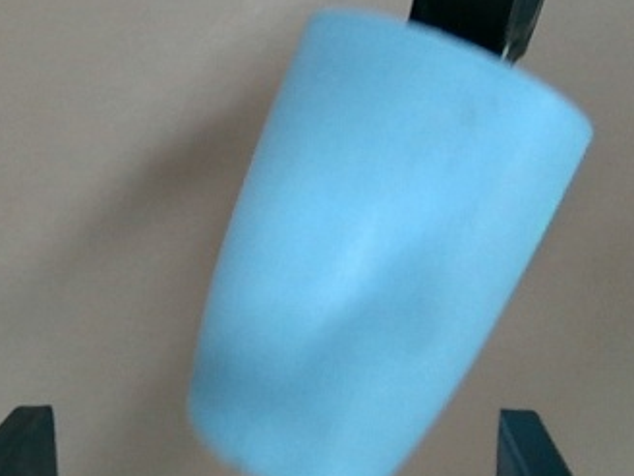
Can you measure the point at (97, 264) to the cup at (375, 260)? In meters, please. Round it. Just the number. 0.37
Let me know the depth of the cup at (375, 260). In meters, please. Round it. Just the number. 0.25
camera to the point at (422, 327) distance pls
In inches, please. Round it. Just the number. 10
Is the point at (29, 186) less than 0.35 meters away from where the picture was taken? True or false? False.
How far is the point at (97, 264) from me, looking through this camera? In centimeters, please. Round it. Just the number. 57
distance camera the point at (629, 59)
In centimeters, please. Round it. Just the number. 70
